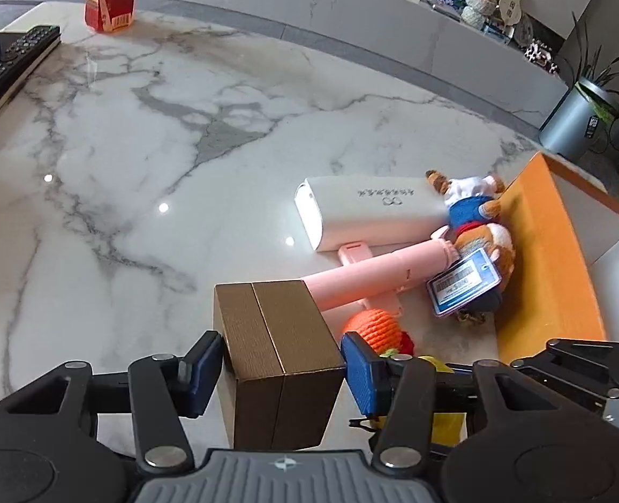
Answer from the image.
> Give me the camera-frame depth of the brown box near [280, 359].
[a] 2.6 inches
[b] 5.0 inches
b
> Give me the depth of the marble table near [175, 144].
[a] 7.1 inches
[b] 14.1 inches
b
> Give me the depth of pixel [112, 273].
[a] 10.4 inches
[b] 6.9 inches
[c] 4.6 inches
a
